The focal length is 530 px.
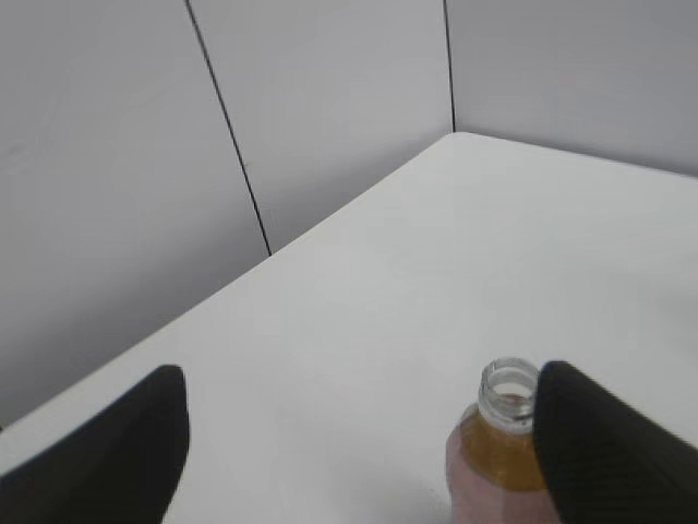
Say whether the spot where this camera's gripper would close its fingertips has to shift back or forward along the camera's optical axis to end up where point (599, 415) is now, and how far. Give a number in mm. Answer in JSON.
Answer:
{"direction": "back", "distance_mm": 27}

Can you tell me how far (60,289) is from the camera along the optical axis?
60.1cm

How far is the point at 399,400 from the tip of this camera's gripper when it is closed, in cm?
39.2

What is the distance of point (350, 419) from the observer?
0.48 m

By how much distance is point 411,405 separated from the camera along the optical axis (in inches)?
19.14

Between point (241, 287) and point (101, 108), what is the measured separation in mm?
254

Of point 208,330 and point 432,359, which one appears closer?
point 432,359

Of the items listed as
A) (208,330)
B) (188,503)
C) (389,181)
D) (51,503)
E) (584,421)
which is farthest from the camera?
(389,181)

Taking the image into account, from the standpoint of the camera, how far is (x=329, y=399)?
1.658ft

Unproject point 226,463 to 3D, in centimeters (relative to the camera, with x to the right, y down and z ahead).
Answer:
(-10.6, 18.8, 46.5)

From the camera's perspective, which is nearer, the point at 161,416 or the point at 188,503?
the point at 161,416

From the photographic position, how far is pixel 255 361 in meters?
0.56

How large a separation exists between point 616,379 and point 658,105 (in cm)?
40.0

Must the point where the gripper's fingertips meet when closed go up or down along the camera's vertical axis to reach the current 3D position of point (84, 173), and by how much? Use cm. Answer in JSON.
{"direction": "up", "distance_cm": 11.2}

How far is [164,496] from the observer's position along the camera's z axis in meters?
0.11

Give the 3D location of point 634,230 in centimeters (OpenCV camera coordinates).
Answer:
(33.5, -1.6, 63.6)

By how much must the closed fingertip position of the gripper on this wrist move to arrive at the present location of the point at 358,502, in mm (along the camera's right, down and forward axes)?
(4, 165, 299)

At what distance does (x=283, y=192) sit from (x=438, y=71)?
0.34 meters

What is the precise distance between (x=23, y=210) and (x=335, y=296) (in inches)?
13.30

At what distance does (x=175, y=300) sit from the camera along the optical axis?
0.71 metres

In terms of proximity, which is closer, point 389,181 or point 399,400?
point 399,400

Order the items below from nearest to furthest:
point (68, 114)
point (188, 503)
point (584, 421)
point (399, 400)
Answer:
point (584, 421)
point (188, 503)
point (399, 400)
point (68, 114)

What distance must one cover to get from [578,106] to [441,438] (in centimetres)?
53.8

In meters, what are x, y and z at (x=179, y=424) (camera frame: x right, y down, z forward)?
(-0.036, 0.038, 0.114)

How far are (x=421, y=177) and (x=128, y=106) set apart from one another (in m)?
0.43

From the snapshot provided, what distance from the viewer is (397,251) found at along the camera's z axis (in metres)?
0.68

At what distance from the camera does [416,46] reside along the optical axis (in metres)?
0.84
